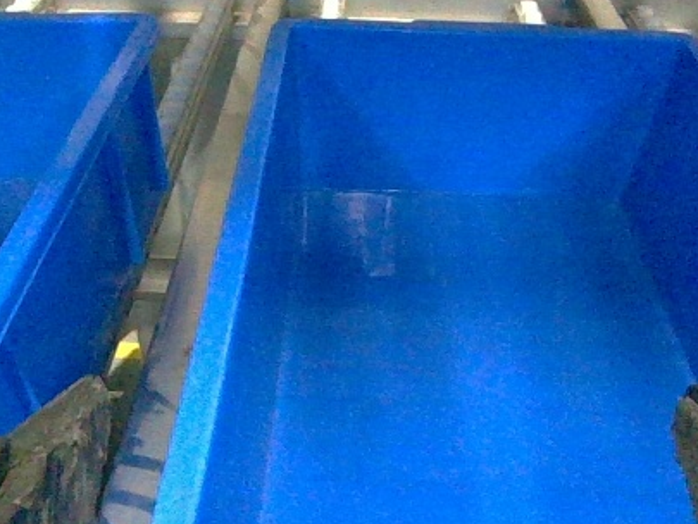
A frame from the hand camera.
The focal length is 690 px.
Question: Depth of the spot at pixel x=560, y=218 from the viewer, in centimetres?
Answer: 67.4 cm

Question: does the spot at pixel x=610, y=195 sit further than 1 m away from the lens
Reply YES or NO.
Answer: NO

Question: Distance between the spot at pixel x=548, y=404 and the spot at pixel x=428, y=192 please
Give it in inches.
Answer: 10.5 in

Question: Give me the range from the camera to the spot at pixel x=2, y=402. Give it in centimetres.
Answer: 32.9 cm

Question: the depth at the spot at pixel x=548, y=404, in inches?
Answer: 19.8 in

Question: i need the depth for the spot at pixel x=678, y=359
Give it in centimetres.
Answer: 54.0 cm

